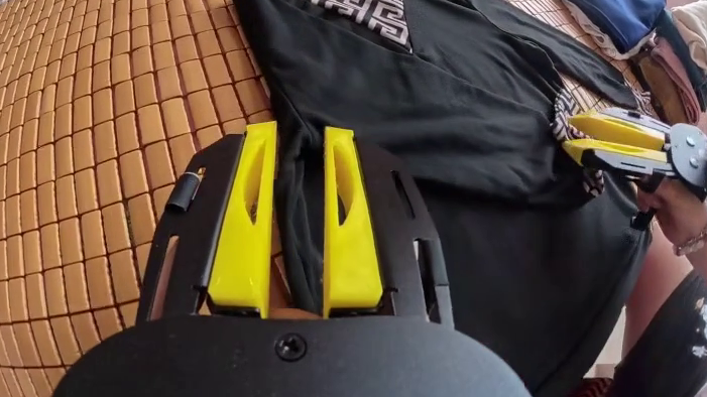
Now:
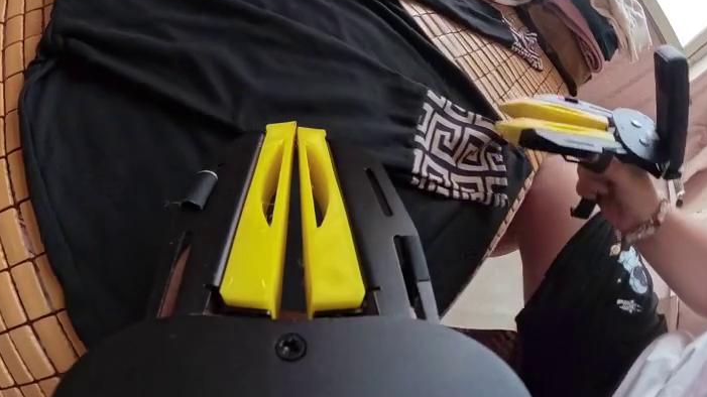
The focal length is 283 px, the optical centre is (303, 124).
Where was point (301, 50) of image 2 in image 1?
[512, 147]
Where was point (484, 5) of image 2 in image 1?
[609, 66]
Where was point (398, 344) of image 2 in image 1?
on the gripper
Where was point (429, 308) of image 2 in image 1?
on the gripper
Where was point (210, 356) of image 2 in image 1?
on the gripper
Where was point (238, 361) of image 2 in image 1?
on the gripper
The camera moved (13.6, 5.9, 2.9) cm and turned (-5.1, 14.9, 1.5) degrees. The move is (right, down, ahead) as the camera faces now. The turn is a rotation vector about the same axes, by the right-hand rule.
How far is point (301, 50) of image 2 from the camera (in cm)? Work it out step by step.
Match in image 1: (512, 147)
Lens distortion: too large to triangulate
Estimated depth ≈ 24.3 cm
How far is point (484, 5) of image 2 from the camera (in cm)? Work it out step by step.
Match in image 1: (609, 66)
Lens distortion: too large to triangulate
Estimated depth ≈ 42.9 cm
